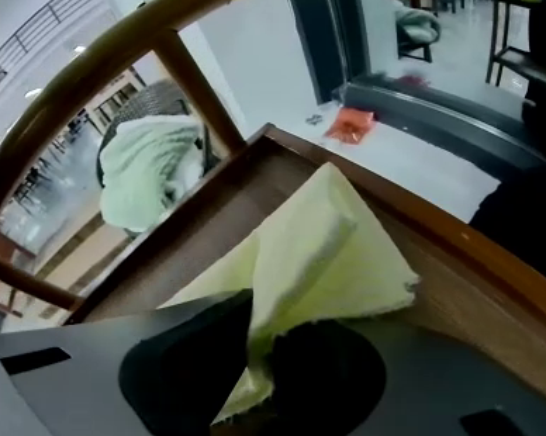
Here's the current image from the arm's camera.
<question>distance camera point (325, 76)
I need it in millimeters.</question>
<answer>553 millimeters.</answer>
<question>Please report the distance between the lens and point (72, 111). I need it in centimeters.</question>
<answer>It's about 8.7 centimeters away.</answer>
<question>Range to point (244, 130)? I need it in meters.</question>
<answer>I'd say 0.606 meters.</answer>
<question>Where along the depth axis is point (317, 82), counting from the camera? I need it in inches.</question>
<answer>Maybe 21.9 inches.</answer>
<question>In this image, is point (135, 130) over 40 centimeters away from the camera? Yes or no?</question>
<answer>Yes</answer>
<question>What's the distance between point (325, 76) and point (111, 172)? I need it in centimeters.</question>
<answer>They're about 76.6 centimeters apart.</answer>
